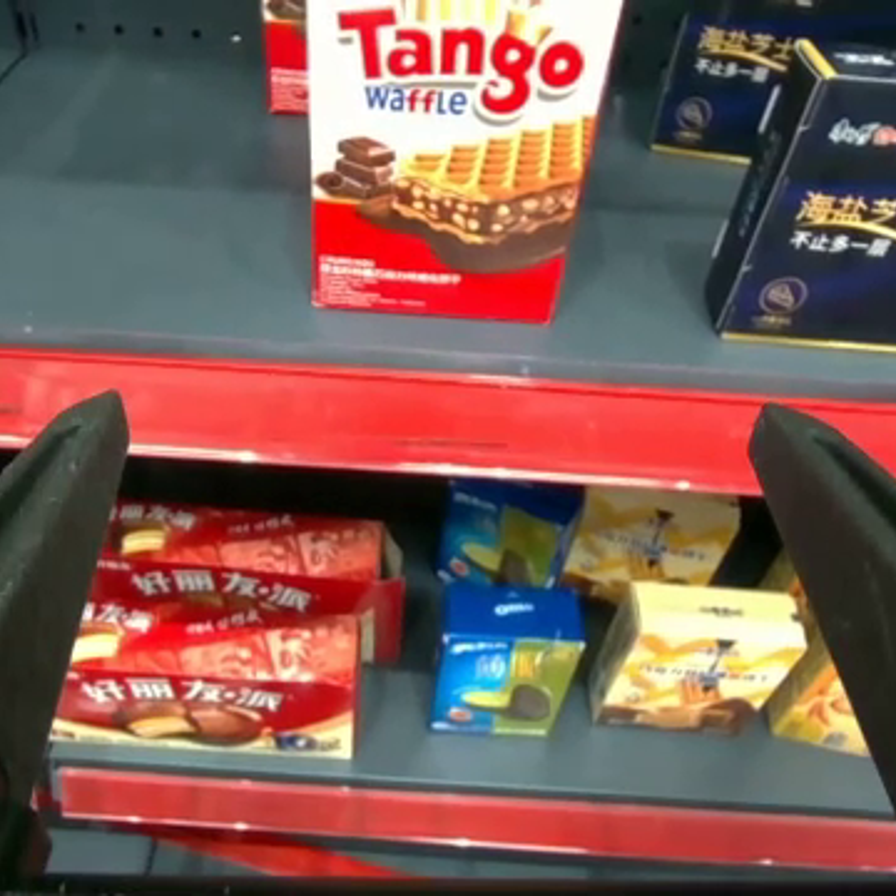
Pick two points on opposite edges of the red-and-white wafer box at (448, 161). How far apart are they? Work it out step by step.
Physical size ≈ 8.9 cm
Endpoints: (312, 161), (588, 161)
Size in the image = 588 - 312 = 276 px
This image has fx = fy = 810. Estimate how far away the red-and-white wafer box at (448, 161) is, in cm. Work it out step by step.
Distance from the camera = focal length * physical size / size in the image = 810 * 8.9 / 276 = 26.1 cm
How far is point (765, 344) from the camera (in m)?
0.31
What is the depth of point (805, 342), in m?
0.31
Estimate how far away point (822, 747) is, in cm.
59.9
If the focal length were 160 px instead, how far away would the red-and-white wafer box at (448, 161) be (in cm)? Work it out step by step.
Distance from the camera = focal length * physical size / size in the image = 160 * 8.9 / 276 = 5.2 cm
